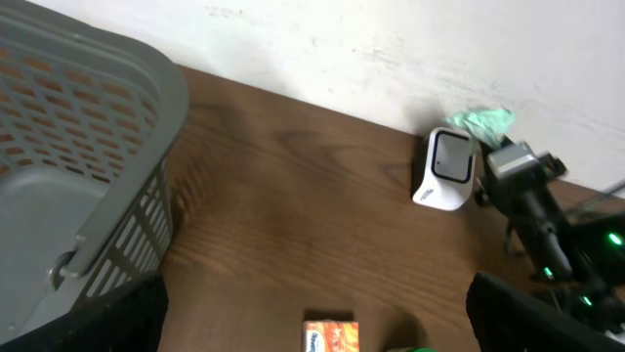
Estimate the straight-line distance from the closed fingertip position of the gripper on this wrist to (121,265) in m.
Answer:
0.260

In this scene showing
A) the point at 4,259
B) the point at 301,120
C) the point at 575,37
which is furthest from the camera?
the point at 301,120

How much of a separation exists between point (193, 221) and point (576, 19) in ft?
1.951

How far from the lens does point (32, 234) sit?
40.7 centimetres

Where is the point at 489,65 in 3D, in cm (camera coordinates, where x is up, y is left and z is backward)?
(17.4, -27.3, -49.2)

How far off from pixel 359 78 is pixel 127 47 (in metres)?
0.394

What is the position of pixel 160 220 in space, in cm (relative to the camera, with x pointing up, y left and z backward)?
(-4.9, 17.1, -35.0)

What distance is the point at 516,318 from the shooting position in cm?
7.5

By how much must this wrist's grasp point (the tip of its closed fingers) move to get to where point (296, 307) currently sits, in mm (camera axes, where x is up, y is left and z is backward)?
(-149, 25, -347)

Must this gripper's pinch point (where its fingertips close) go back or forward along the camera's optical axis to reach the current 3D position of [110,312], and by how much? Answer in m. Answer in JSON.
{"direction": "back", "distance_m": 0.023}

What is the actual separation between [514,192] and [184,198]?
0.449 m

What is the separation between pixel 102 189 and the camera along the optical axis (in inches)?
17.76

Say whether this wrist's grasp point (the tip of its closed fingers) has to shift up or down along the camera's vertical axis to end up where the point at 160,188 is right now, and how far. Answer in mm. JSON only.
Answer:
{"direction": "up", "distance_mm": 23}

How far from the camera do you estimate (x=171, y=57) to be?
23.84 inches

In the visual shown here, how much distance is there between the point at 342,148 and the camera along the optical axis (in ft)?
1.950

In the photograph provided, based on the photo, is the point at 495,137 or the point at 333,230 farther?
the point at 333,230

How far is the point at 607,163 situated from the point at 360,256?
541 millimetres

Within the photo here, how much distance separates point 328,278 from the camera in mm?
471

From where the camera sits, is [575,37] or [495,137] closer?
[495,137]

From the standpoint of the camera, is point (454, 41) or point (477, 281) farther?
point (454, 41)

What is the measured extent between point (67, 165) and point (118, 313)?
1.527ft

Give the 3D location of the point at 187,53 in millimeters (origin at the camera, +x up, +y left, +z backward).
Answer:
(230, 239, -590)

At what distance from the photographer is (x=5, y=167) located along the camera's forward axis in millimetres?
416

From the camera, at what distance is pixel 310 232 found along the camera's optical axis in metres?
0.501

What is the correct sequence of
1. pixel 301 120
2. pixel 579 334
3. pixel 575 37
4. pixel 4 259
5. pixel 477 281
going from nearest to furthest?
pixel 579 334, pixel 477 281, pixel 4 259, pixel 575 37, pixel 301 120

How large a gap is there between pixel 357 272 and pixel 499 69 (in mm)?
387

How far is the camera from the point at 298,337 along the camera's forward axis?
1.392 ft
